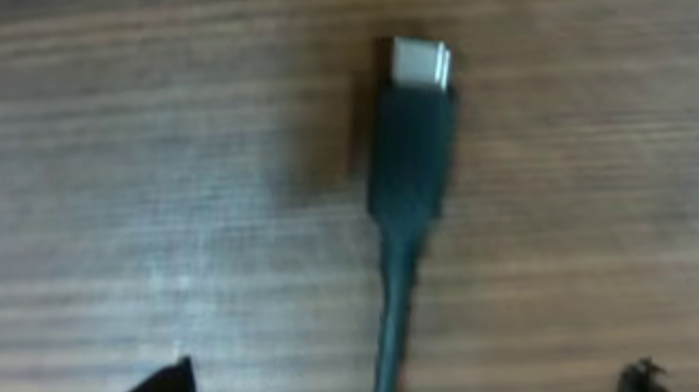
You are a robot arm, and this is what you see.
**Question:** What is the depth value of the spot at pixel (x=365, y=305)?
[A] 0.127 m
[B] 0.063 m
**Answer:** A

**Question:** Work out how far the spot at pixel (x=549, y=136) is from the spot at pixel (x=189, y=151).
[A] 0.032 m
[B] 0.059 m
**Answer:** B

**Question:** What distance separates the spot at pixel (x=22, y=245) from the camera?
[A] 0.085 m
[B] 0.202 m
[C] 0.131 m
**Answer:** C

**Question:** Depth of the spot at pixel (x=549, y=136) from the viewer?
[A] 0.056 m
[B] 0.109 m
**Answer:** B

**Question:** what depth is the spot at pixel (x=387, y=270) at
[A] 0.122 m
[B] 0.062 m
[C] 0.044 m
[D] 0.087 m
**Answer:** A

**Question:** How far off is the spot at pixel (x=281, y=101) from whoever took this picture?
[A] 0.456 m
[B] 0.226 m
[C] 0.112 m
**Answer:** C

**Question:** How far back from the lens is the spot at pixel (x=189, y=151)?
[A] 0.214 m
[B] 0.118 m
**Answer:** B

